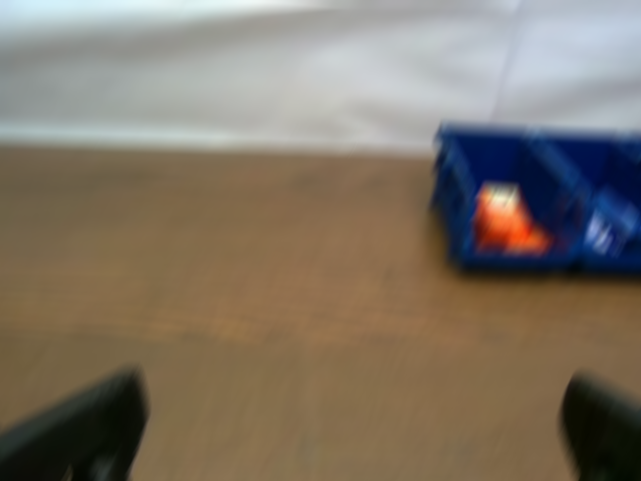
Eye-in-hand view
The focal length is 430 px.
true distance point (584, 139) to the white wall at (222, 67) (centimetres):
42.7
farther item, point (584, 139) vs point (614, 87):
point (614, 87)
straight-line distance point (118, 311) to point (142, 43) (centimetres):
35.6
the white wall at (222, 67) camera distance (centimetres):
54.0
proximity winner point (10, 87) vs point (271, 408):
point (271, 408)
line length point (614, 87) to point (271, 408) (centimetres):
56.7
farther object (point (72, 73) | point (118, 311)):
point (72, 73)
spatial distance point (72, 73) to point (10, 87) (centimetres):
8.8
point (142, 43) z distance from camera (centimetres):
53.1
